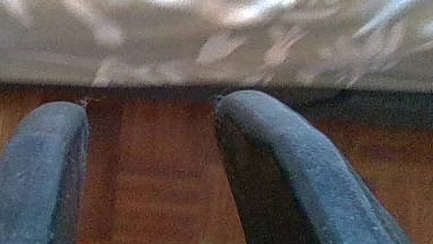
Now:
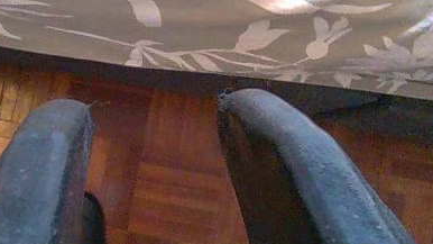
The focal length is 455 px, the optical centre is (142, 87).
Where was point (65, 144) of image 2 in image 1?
on the gripper
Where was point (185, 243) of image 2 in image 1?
out of view
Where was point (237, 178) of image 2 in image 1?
on the gripper
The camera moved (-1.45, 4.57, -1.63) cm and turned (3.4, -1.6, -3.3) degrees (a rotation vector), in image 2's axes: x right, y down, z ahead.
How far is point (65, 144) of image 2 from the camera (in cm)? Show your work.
In image 1: it moves with the camera, so can't triangulate
Estimated depth ≈ 7.2 cm
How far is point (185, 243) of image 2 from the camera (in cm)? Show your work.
In image 1: out of view, so can't triangulate
Estimated depth ≈ 70.4 cm
